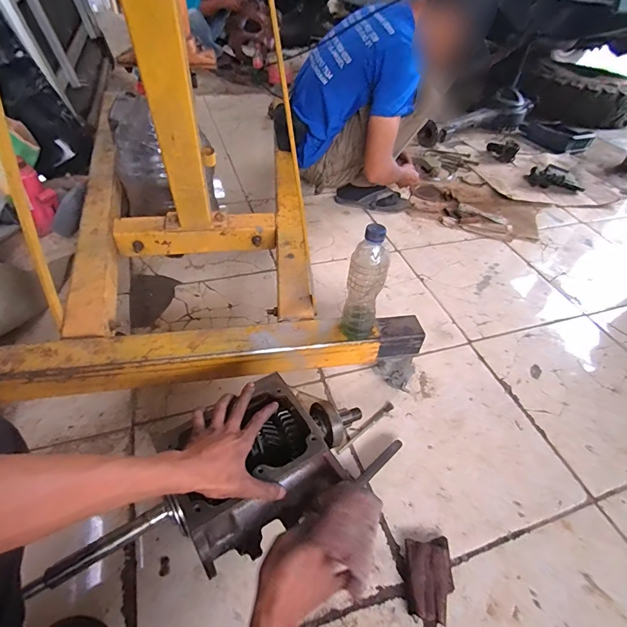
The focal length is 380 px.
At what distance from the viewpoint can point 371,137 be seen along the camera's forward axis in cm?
111.1

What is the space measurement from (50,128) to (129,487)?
4.427 ft

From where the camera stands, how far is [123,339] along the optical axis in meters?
0.688

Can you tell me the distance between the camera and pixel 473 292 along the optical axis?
43.83 inches

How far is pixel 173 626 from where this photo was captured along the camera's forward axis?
21.62 inches

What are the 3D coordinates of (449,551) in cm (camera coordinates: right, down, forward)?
(22.7, 39.6, 63.5)

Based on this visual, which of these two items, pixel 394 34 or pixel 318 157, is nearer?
pixel 394 34

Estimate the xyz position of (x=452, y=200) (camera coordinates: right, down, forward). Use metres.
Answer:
(0.537, -0.436, 1.467)

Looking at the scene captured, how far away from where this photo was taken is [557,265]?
1.241m

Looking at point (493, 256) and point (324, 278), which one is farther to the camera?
point (493, 256)

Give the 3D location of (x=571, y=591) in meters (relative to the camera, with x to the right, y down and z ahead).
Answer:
(0.416, 0.448, 0.615)

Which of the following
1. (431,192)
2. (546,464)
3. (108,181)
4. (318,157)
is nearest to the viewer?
(546,464)

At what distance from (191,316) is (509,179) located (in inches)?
56.26

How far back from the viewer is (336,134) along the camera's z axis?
1185 millimetres

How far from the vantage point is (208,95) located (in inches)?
82.68

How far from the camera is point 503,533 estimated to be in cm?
66.0

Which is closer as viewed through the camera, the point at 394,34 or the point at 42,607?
the point at 42,607

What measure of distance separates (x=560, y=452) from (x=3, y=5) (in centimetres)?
178.0

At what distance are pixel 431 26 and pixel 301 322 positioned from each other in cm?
98.7

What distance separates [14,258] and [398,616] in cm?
124.7

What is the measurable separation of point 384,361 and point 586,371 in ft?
1.739

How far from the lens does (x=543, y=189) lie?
160.6 centimetres

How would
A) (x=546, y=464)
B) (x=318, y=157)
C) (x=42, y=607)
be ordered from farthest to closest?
(x=318, y=157), (x=546, y=464), (x=42, y=607)
